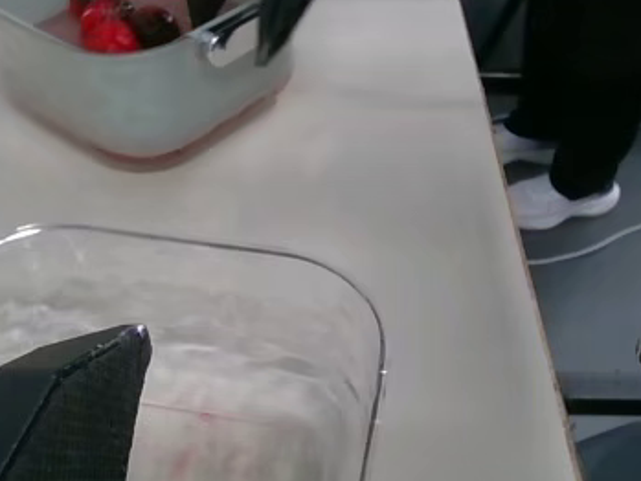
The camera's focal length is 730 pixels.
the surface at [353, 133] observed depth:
43.1 centimetres
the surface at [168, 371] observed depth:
30.3 centimetres
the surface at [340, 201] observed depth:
38.6 centimetres
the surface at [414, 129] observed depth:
43.6 centimetres
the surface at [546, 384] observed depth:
30.4 centimetres
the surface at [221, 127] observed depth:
43.1 centimetres
